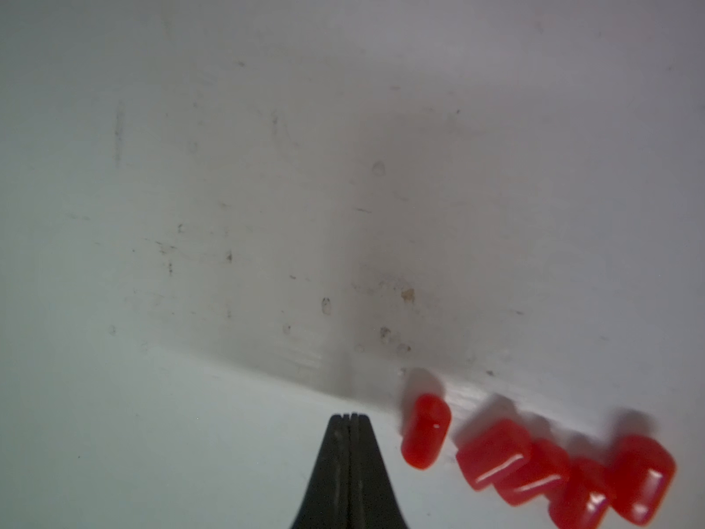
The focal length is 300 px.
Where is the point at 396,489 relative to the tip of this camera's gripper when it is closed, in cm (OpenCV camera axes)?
(1.6, 3.0, 1.7)

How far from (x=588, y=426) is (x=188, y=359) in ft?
0.458

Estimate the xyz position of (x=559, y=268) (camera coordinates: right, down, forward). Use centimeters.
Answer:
(5.9, 0.1, 8.4)

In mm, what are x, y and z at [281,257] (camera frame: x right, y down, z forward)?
(-23, -2, 98)

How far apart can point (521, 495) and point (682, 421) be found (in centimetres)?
5.2

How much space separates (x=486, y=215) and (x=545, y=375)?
51mm

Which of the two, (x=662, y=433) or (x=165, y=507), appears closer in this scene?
(x=662, y=433)

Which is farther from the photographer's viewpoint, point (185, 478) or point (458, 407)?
point (185, 478)

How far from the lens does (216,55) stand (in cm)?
8.7

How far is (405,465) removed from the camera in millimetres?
109

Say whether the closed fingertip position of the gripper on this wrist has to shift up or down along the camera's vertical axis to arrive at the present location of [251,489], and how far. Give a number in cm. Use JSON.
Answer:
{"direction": "down", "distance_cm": 3.8}

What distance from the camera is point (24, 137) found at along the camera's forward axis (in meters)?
0.104

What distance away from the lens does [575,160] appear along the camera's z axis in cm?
7.7

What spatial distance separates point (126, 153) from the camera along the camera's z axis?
9.9cm

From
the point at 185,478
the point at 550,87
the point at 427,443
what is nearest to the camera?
the point at 550,87

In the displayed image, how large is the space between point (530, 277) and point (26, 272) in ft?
0.603

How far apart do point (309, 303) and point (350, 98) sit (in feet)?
0.199

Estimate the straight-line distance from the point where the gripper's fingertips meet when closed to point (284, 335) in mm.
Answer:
37

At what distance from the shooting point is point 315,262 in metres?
0.097

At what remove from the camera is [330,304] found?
99 mm

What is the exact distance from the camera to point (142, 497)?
136 mm

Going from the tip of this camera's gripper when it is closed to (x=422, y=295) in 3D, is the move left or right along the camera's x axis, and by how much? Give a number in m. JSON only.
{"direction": "right", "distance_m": 0.021}

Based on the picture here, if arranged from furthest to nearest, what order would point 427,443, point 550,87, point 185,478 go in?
point 185,478
point 427,443
point 550,87

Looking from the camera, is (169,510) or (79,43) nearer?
(79,43)

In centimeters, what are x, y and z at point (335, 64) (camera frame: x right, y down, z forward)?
(-0.5, -5.2, 8.2)

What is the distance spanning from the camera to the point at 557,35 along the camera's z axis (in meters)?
0.072

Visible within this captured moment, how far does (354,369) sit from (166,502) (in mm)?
111
